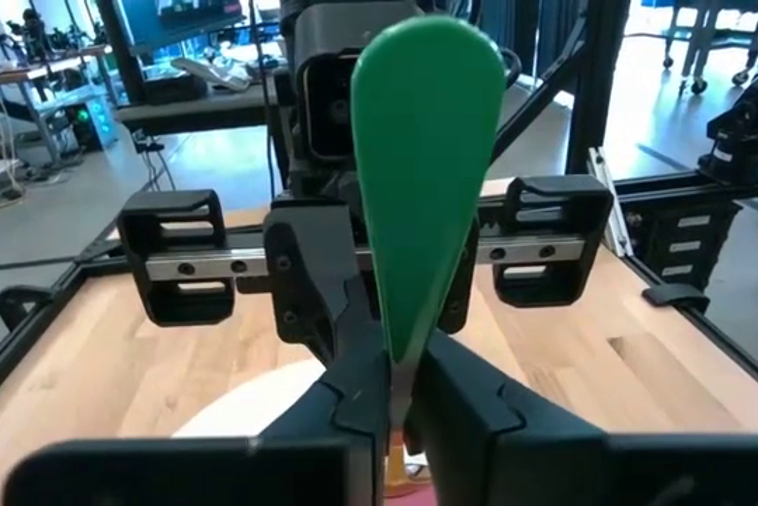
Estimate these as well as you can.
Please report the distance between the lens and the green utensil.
around 53 mm
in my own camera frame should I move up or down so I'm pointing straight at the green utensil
up
